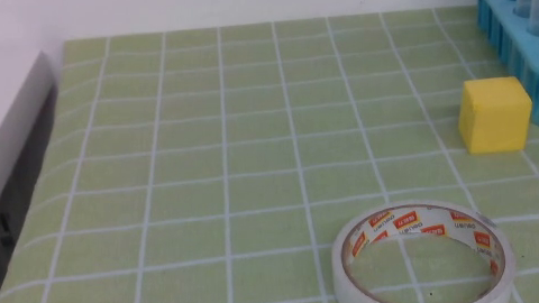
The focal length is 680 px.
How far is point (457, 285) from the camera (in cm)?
38.6
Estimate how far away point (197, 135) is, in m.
0.531
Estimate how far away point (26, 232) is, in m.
0.437
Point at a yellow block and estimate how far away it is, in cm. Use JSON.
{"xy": [496, 107], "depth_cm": 47.1}
